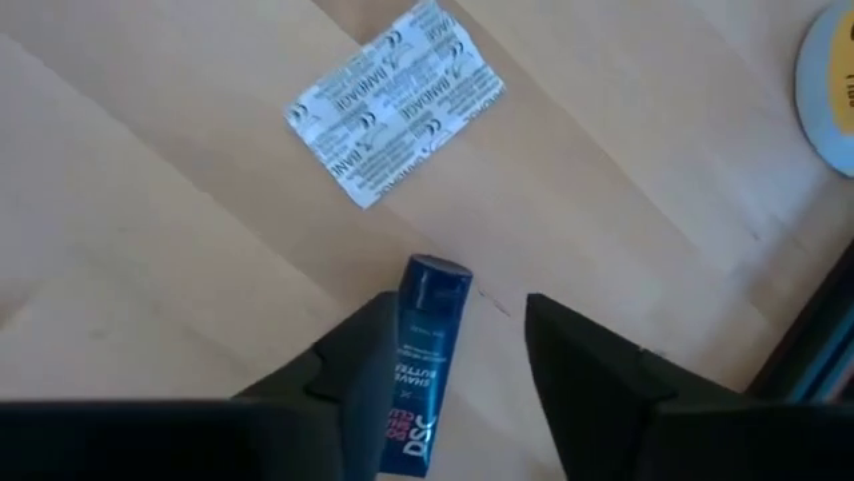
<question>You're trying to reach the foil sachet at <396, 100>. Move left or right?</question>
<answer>Pretty sure it's left.</answer>
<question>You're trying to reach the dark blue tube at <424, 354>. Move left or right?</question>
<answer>Pretty sure it's left.</answer>
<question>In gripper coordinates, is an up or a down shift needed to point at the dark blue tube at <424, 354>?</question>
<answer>Shift down.</answer>
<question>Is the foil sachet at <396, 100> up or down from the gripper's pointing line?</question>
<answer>The gripper should go up.</answer>
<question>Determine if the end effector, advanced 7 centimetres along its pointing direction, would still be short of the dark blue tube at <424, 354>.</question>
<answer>no</answer>
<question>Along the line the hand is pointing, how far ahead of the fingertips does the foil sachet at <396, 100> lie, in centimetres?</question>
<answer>Roughly 11.1 centimetres.</answer>
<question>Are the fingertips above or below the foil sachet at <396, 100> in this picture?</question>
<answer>The fingertips appear below the foil sachet at <396, 100> in the picture.</answer>
